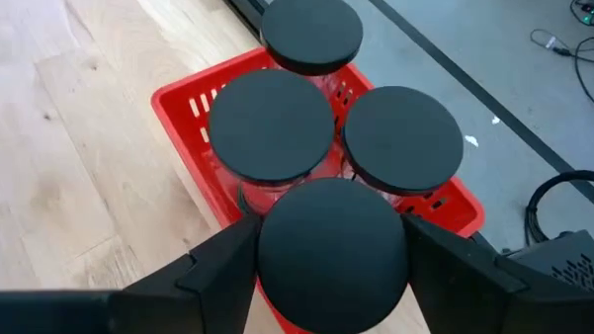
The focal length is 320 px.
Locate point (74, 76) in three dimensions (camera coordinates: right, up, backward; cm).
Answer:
(-16.4, 6.6, -23.7)

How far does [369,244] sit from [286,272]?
0.025 meters

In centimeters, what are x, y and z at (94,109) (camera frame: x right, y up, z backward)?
(-14.2, 4.1, -22.6)

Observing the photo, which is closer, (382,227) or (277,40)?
(382,227)

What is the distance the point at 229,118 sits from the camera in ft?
0.369

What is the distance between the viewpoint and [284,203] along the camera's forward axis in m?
0.096

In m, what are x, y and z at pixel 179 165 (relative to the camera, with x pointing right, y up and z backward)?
(-0.078, 0.001, -0.213)

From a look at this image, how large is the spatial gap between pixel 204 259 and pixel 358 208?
1.86 inches

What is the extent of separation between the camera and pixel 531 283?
0.061 m

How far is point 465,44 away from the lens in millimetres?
1477

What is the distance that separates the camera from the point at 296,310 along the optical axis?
8.8cm

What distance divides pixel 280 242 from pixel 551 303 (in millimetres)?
62

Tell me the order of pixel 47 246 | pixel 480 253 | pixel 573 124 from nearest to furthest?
pixel 480 253 < pixel 47 246 < pixel 573 124

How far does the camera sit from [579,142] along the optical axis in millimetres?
1286

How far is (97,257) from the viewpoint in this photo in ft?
0.601

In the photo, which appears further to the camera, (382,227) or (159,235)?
(159,235)

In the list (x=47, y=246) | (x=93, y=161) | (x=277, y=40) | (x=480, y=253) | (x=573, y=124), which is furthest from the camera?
(x=573, y=124)

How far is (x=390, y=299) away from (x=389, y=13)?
1687 millimetres

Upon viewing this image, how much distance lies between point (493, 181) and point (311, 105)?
1.279 meters

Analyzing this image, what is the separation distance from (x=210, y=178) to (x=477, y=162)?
49.14 inches

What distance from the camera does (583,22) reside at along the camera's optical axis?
5.331 feet

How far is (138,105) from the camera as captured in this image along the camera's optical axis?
23.1 centimetres

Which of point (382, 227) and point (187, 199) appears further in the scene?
point (187, 199)
